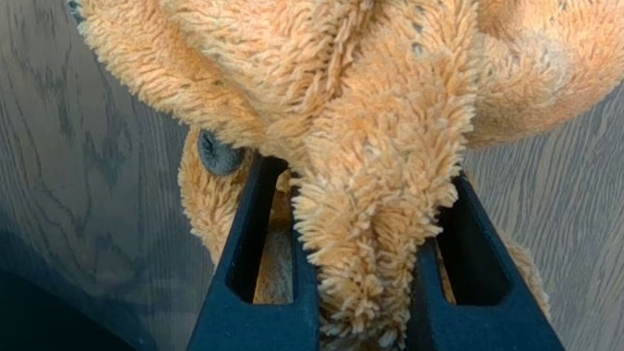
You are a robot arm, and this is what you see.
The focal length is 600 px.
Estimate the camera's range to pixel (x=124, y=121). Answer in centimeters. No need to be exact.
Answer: 44 centimeters.
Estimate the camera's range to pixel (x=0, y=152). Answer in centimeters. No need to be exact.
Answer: 46 centimeters.
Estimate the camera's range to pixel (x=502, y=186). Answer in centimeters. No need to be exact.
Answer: 45 centimeters.
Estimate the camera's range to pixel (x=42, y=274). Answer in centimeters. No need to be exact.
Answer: 52 centimeters.
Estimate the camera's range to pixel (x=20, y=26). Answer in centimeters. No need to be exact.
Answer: 41 centimeters.
